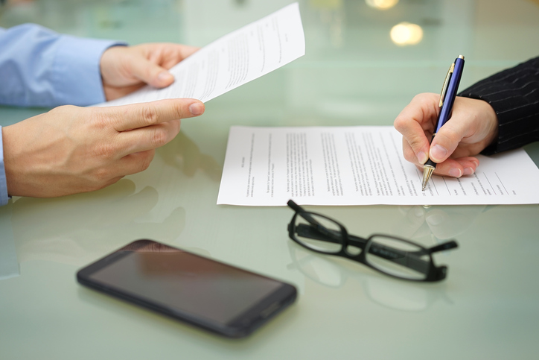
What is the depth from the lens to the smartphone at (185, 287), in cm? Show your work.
Edges: (99, 260), (276, 315)
Actual size parallel to the image plane ≈ 12.6 cm
Size in the image = √((276 - 99)² + (315 - 260)²) = 185 px
Focal length ≈ 820 px
Depth = focal length × actual size / size in the image = 820 × 12.6 / 185 = 55.8 cm
